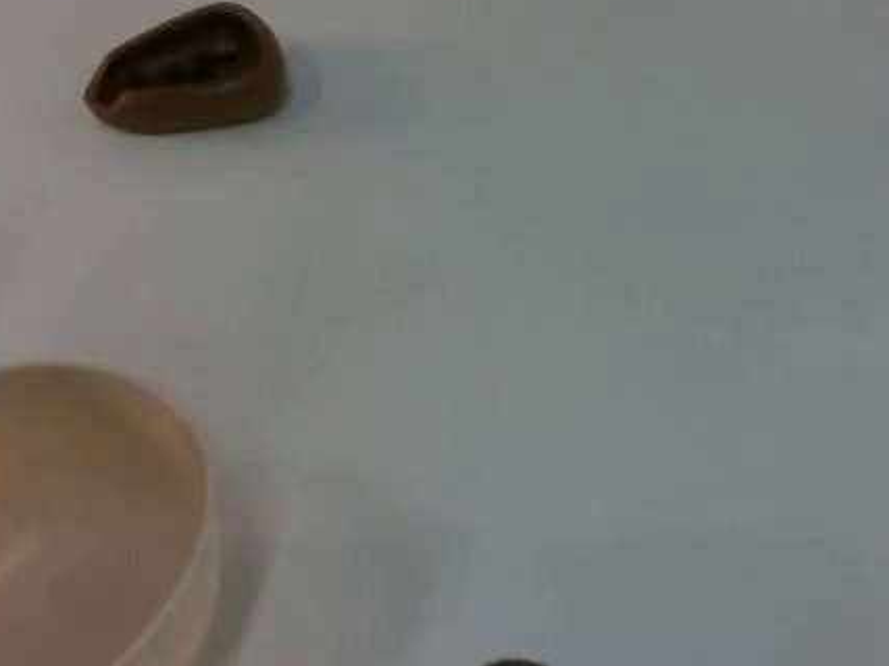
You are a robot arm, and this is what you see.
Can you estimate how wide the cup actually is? ~5.4 cm
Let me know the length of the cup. ~9.5 cm
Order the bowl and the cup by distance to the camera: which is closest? the bowl
